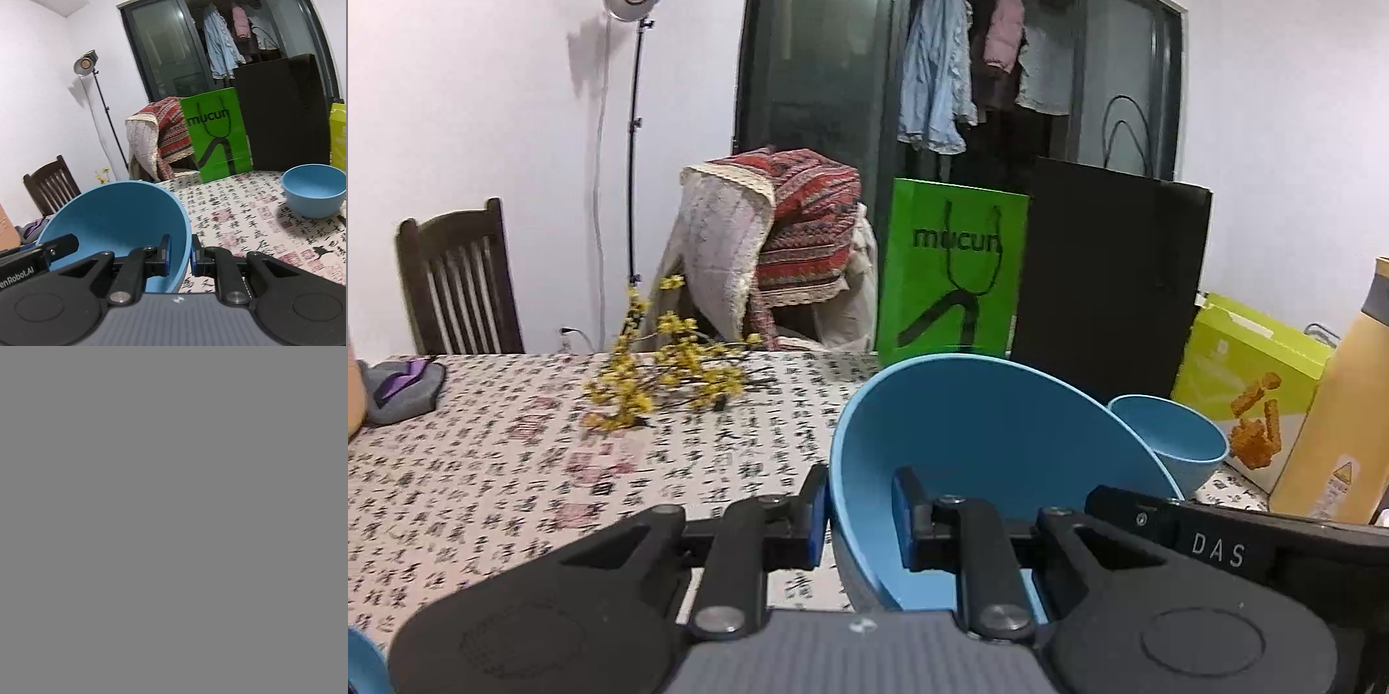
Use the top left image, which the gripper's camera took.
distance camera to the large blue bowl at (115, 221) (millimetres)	202
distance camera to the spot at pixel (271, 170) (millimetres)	575
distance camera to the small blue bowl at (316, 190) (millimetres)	371
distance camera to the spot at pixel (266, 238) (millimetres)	327
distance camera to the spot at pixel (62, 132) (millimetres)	1401
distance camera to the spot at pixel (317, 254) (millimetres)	241
